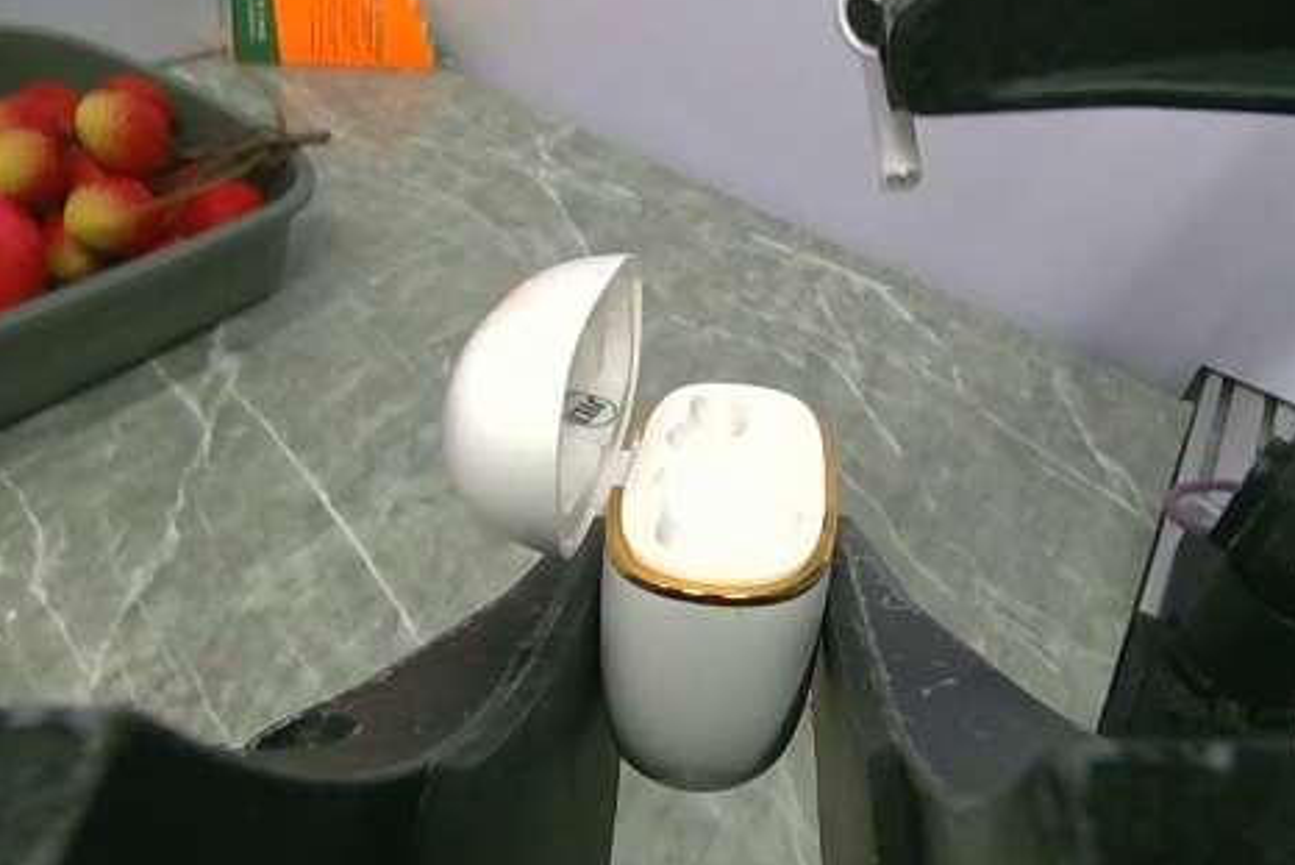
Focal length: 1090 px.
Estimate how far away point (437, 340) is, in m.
0.568
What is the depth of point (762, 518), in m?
0.109
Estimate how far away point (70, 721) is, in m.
0.035
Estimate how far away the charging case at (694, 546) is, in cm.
11.3
